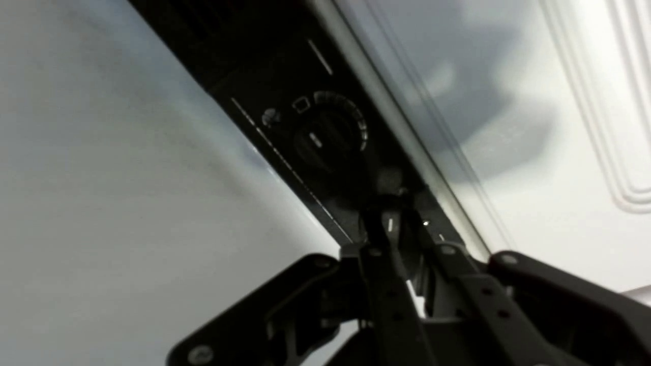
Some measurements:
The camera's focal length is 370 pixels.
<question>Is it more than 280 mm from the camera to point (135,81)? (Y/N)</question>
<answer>N</answer>
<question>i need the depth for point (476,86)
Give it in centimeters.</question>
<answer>Approx. 14.9 cm</answer>
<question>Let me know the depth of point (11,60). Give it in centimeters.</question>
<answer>Approx. 11.2 cm</answer>
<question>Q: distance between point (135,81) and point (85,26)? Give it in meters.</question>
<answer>Approx. 0.023 m</answer>
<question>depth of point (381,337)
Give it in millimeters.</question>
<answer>Approx. 79 mm</answer>
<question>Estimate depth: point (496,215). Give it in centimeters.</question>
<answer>Approx. 18.2 cm</answer>
